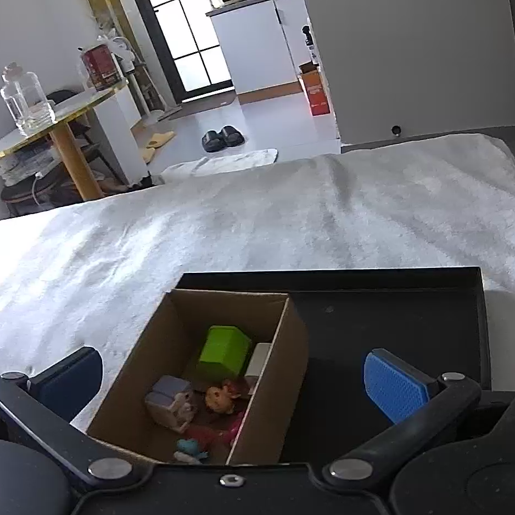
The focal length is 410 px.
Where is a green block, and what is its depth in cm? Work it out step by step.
Position in the image: (222, 360)
Endpoints: (216, 382), (233, 326)
Size in the image = sqrt((233 - 216)^2 + (382 - 326)^2) = 59 px
Physical size: about 6.2 cm
Distance from the camera = focal length * physical size / size in the image = 410 * 6.2 / 59 = 43.1 cm
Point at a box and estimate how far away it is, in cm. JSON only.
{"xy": [170, 342], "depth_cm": 44.7}
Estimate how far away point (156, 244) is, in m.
0.756
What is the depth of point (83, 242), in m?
0.869
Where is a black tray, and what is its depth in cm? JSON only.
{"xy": [423, 315], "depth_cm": 41.8}
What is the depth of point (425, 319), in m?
0.414
